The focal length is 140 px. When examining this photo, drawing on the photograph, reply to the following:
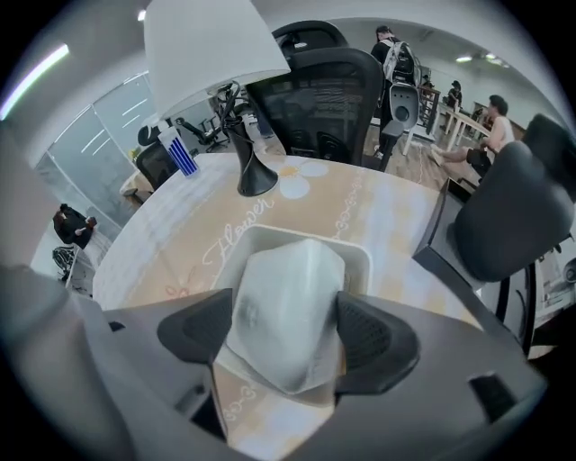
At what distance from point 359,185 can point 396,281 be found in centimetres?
18.7

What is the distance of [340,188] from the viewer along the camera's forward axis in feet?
0.823

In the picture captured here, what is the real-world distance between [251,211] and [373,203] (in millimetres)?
228

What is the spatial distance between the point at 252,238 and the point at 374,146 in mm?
2400

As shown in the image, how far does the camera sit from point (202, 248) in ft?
0.758

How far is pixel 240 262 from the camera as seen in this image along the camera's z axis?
0.141 meters

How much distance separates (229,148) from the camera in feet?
8.758

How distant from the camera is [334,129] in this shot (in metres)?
0.386

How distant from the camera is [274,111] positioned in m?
0.437

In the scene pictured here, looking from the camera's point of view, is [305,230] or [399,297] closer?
[399,297]

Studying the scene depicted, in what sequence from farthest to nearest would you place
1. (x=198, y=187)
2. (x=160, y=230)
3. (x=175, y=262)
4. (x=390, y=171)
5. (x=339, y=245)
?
1. (x=390, y=171)
2. (x=198, y=187)
3. (x=160, y=230)
4. (x=175, y=262)
5. (x=339, y=245)

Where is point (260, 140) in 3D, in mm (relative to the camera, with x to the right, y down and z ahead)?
(-526, -1753, 2470)

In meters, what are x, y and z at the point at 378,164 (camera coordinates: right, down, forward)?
(0.591, -0.407, 0.735)

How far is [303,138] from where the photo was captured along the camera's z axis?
49.6cm

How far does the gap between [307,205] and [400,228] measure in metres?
0.161

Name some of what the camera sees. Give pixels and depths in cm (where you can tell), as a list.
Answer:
- white holder (270, 236): 14.7 cm
- white plastic-wrapped tissue pack (288, 297)

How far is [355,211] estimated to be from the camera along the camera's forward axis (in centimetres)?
21.4

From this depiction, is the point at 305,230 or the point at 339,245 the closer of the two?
the point at 339,245
